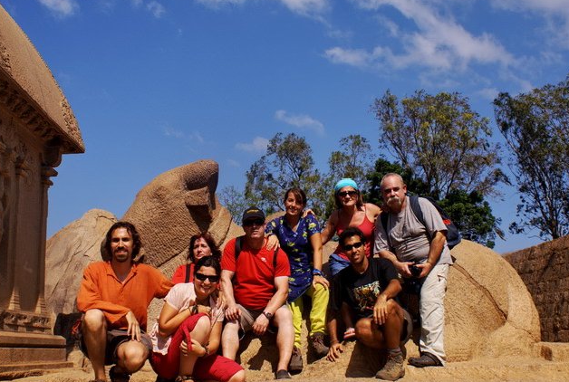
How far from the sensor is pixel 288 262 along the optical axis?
5.62 m

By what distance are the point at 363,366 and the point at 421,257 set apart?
3.27 ft

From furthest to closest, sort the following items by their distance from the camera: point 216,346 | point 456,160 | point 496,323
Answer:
point 456,160 > point 496,323 > point 216,346

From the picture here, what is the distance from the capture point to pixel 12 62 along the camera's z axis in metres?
7.53

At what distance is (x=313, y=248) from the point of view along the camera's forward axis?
5.87 meters

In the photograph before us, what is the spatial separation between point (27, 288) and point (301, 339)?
441cm

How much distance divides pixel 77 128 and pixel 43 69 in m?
1.10

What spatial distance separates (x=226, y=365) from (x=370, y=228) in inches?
71.8

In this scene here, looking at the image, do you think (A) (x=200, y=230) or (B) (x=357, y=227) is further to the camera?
(A) (x=200, y=230)

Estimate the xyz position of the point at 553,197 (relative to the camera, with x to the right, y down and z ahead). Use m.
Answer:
(9.52, 0.24, 24.12)

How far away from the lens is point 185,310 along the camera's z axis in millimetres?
4958

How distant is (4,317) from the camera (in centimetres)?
761

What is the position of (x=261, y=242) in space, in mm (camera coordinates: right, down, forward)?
(-193, 427, 5619)

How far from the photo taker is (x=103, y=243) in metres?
5.68

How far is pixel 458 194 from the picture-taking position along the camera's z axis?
2432cm

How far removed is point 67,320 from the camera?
1136cm

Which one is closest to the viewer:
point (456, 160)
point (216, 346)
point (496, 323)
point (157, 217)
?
point (216, 346)

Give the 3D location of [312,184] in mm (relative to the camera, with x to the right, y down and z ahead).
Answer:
(1151, -285, 28130)

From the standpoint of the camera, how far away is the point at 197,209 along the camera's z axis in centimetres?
978

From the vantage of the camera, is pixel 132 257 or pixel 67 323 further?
pixel 67 323

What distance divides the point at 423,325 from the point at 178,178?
5.20 metres

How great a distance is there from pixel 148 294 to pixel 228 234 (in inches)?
189

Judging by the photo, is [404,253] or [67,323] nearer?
[404,253]
